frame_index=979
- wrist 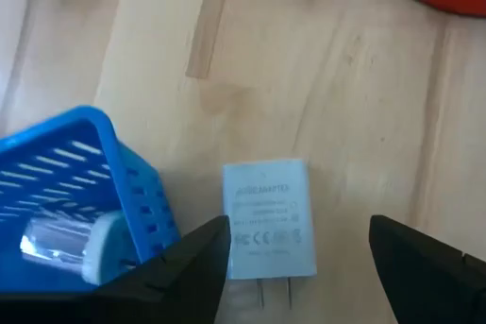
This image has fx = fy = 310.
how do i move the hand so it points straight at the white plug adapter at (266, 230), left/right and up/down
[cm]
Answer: 1.3 cm left, then 1.1 cm down
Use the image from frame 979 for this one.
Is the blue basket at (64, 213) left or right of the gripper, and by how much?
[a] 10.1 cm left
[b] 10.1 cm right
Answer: [a] 10.1 cm left
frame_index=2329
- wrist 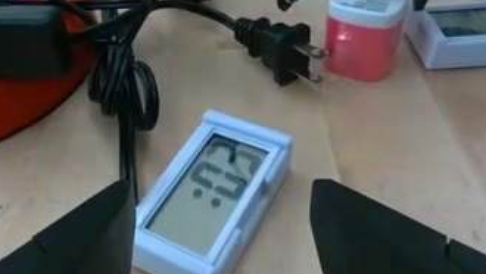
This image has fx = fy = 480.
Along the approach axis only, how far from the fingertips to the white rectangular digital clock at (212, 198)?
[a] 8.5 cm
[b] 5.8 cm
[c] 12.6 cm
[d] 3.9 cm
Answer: [d] 3.9 cm
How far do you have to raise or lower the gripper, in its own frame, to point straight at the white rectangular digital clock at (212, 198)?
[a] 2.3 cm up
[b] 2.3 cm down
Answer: [b] 2.3 cm down
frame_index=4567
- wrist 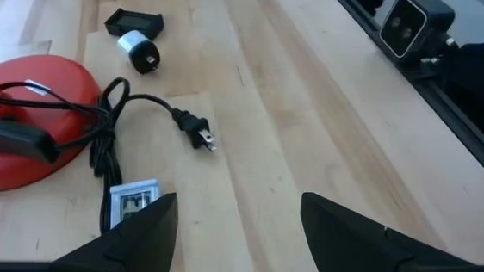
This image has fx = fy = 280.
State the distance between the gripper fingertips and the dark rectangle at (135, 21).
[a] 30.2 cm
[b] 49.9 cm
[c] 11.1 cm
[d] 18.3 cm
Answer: [a] 30.2 cm
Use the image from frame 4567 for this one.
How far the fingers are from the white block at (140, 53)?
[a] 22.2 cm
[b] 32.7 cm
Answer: [a] 22.2 cm
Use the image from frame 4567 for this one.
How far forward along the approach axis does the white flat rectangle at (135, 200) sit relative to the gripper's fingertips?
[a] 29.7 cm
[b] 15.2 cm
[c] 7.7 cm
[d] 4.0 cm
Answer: [c] 7.7 cm
